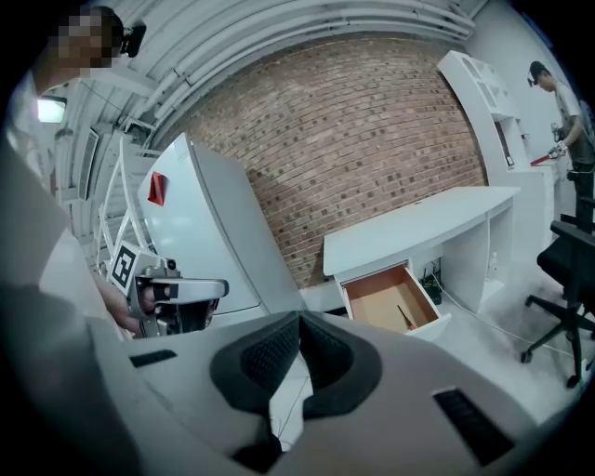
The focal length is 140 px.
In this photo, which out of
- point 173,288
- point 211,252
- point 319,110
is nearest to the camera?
point 173,288

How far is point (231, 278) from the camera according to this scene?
21.45 inches

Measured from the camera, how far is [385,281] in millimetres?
557

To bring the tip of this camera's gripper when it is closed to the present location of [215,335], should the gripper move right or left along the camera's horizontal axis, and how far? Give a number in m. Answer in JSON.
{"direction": "left", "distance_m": 0.041}

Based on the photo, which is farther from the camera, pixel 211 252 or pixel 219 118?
pixel 219 118

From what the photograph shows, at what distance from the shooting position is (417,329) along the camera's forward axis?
27.8cm

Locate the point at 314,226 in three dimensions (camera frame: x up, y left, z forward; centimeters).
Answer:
(10.2, -10.7, 106.5)

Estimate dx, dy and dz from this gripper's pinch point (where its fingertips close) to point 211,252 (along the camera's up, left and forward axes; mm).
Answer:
(0, 365, 419)

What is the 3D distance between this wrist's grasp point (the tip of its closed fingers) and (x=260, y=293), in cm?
60.4

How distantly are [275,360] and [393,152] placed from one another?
1.28m

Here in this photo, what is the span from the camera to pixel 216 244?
51.4 centimetres

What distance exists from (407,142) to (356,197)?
2.068ft

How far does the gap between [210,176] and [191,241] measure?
312 millimetres

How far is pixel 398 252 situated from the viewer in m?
0.42

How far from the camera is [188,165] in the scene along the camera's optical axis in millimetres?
448

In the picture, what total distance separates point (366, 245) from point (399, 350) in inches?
23.10

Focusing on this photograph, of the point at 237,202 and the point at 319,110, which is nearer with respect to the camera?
the point at 237,202

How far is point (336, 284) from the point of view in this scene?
1126 mm

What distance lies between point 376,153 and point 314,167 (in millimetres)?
475

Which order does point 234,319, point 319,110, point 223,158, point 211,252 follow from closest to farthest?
point 211,252
point 234,319
point 223,158
point 319,110

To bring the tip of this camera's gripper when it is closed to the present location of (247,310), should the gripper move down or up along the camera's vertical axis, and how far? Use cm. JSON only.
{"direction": "down", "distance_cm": 26.9}

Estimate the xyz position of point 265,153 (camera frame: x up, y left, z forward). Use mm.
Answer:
(668, 275, 973)

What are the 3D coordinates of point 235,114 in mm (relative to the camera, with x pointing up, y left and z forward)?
(1079, 561, 905)

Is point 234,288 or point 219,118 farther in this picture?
point 219,118

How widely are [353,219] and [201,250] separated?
97.8 centimetres

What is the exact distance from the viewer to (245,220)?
75.5 centimetres

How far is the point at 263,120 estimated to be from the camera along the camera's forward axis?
0.90 m
